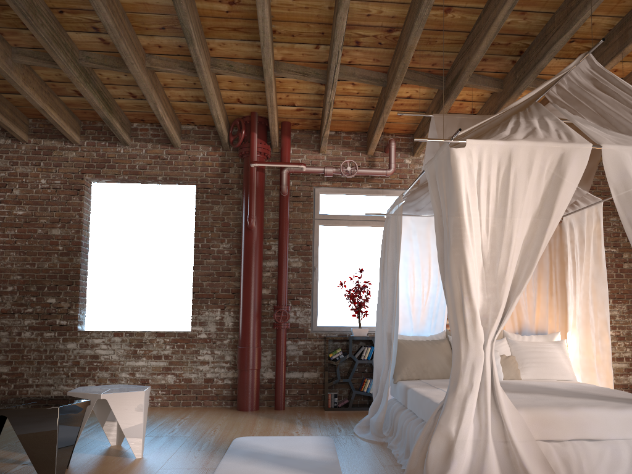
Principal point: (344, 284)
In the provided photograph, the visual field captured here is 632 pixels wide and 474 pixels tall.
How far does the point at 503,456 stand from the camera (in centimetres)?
311

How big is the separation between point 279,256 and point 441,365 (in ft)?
7.79

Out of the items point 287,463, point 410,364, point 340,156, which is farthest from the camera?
point 340,156

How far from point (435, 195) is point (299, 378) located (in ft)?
11.6

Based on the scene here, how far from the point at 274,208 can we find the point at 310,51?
2.12 meters

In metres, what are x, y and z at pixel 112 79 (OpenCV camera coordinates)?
(-2.34, -2.06, 5.49)

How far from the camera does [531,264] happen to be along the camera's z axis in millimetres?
3194

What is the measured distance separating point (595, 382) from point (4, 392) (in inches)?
248

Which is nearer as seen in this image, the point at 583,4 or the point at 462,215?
the point at 462,215

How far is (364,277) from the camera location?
6.76 meters

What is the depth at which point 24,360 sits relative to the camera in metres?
6.25

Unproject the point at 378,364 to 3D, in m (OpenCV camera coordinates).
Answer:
(0.35, 0.78, 5.30)

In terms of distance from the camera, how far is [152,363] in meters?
6.37

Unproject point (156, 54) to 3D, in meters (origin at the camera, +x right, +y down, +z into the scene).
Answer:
(-1.73, -2.11, 5.02)

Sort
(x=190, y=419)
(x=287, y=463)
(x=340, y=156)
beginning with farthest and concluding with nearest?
1. (x=340, y=156)
2. (x=190, y=419)
3. (x=287, y=463)

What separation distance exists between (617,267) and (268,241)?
14.6ft

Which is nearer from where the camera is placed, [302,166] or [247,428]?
[247,428]

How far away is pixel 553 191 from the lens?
3.24 metres

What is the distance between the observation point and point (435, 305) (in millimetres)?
5402

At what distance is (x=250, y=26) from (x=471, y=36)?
6.11 feet

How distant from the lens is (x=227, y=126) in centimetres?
634

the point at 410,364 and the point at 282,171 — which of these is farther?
the point at 282,171

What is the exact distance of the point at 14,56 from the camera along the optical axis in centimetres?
490
